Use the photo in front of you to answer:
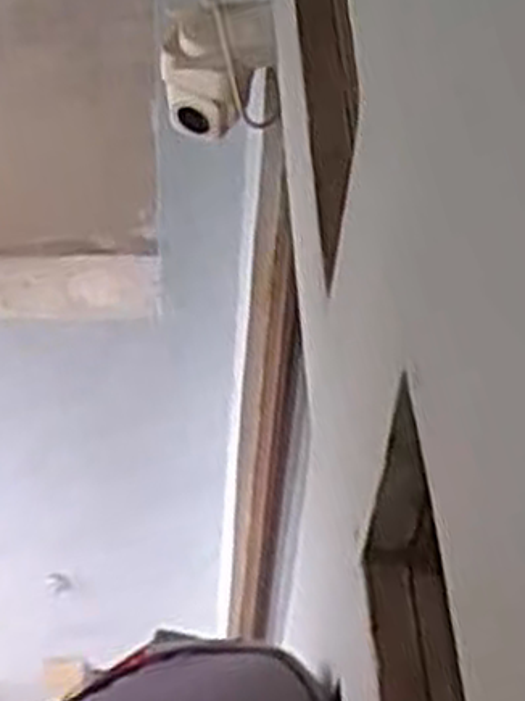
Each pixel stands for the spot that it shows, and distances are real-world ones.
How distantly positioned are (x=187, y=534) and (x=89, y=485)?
20.5 centimetres

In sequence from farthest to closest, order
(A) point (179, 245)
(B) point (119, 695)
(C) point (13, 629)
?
(C) point (13, 629) > (A) point (179, 245) > (B) point (119, 695)

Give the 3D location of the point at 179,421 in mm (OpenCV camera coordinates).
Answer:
(-127, 107, 1838)

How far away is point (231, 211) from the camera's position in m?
1.578

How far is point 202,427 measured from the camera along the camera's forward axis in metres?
1.861

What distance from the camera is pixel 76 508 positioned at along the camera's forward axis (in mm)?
1994

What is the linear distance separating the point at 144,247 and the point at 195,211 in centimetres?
12.3

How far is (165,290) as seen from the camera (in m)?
1.639

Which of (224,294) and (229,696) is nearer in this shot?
(229,696)

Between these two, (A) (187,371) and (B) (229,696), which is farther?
(A) (187,371)

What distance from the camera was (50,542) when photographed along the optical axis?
2066mm

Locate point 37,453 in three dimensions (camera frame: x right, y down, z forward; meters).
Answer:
(-0.352, 0.159, 1.881)

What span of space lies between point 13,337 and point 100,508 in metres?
0.468

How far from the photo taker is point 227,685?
2.187ft

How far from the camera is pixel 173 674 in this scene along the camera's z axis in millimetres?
670

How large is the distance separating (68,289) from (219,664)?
3.401 feet

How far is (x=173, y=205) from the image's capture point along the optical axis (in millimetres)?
1585

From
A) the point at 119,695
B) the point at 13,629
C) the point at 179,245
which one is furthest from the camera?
the point at 13,629

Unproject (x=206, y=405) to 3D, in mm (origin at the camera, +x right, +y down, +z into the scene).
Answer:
(-85, 81, 1818)

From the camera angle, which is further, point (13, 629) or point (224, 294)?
point (13, 629)

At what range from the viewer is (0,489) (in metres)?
1.947

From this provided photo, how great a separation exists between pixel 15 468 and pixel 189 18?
1.062 meters

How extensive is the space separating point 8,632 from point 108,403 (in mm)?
675
